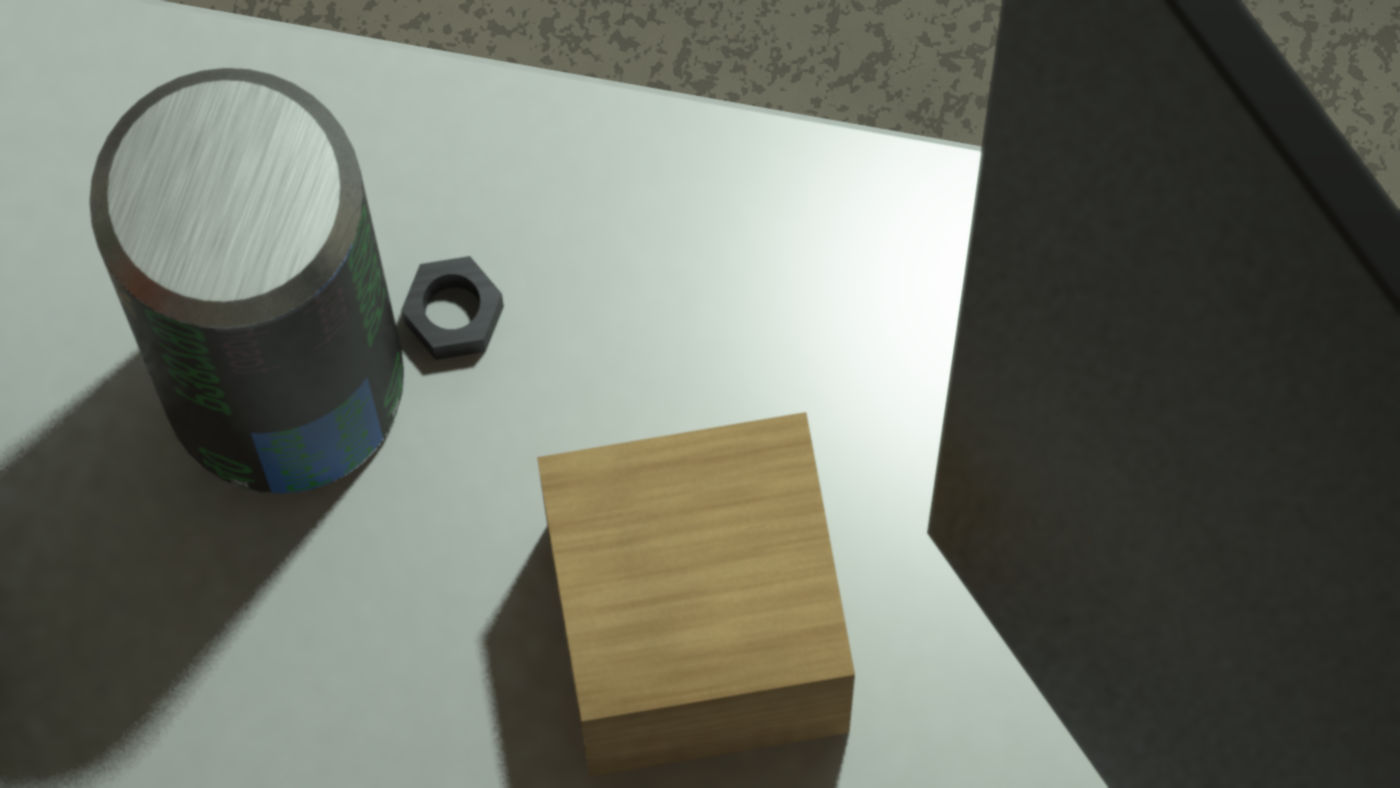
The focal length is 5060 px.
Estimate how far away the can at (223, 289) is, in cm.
100.8
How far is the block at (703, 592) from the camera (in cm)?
102.7
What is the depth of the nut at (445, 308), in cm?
111.3
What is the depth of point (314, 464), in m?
1.08
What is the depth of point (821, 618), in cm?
103.3
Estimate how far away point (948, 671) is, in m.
1.09
